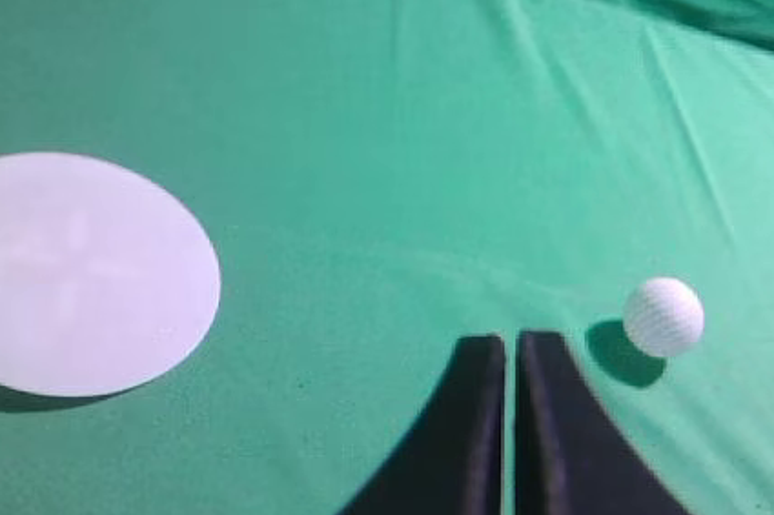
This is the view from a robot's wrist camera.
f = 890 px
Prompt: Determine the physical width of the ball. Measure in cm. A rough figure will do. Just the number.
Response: 4

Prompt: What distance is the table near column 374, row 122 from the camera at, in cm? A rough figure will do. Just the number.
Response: 52

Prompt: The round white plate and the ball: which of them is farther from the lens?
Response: ball

